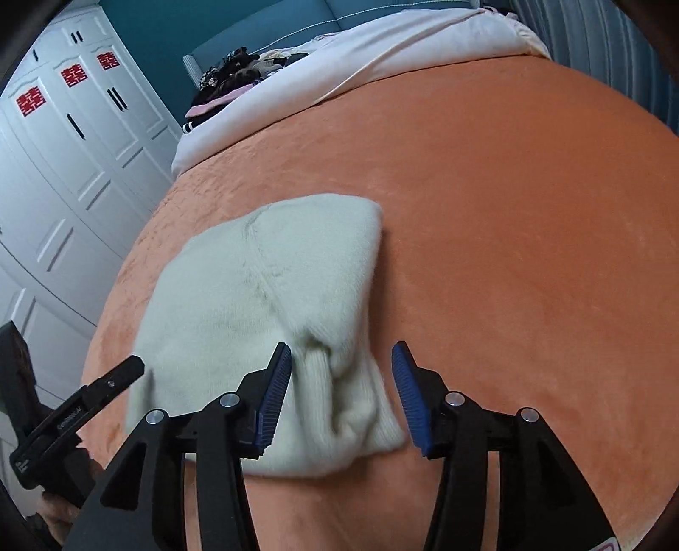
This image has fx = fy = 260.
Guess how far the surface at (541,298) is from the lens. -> 16.1 cm
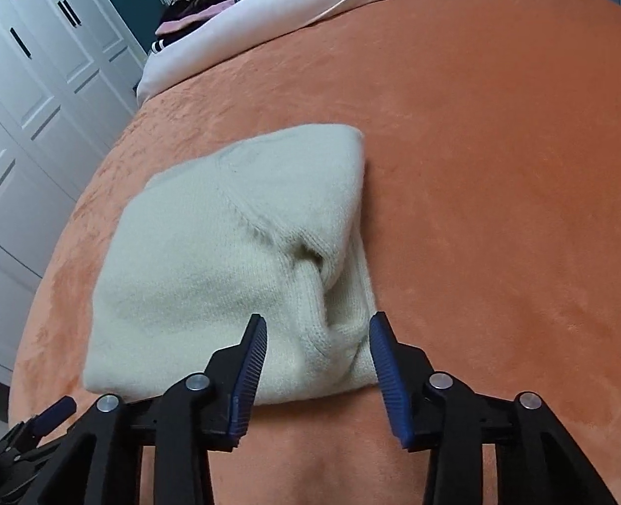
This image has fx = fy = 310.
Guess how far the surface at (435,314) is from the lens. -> 18.5 cm
